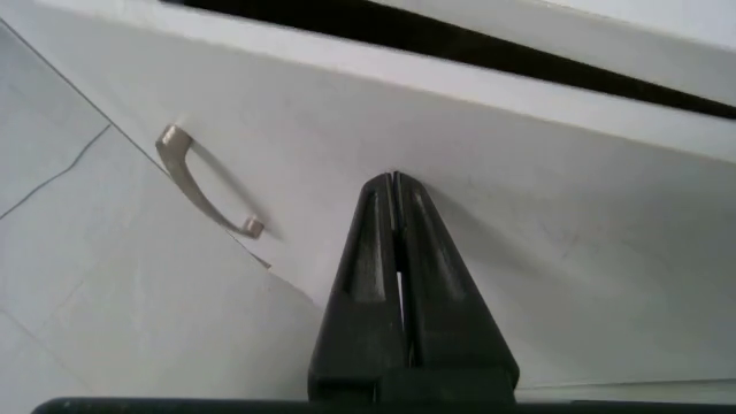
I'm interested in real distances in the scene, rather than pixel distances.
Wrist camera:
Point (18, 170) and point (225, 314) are 91 cm apart.
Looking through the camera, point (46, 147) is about 127 cm away.
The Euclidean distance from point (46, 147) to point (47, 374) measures 74 cm.
